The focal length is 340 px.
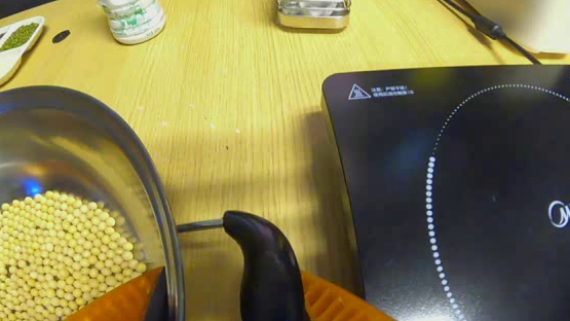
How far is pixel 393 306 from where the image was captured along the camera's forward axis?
124 mm

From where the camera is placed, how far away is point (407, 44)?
300 mm

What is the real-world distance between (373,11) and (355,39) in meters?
0.072

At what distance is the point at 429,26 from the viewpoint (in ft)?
1.055

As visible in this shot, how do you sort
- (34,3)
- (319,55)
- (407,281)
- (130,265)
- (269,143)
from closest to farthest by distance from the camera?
(407,281) → (130,265) → (269,143) → (319,55) → (34,3)

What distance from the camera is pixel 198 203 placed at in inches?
8.27

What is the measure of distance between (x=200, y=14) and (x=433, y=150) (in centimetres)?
31.3

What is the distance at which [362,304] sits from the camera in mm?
107

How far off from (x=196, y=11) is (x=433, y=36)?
0.279m

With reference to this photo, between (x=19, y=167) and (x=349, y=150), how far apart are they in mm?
224

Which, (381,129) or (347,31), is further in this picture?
(347,31)

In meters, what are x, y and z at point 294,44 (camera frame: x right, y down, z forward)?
(0.012, -0.125, 0.301)

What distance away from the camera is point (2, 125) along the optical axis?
0.161 m

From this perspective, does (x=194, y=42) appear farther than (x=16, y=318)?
Yes

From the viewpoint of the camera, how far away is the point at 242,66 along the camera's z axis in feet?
0.935

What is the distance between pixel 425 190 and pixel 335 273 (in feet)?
0.245

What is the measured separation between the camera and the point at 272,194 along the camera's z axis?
213 millimetres

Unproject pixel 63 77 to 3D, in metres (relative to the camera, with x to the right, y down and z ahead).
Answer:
(-0.241, -0.100, 0.291)

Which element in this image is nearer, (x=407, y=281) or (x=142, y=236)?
(x=407, y=281)

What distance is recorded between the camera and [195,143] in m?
0.237

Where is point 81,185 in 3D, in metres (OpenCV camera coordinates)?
(-0.133, 0.022, 0.189)

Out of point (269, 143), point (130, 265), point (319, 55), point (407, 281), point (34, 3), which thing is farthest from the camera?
point (34, 3)

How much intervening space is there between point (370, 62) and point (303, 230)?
7.25 inches
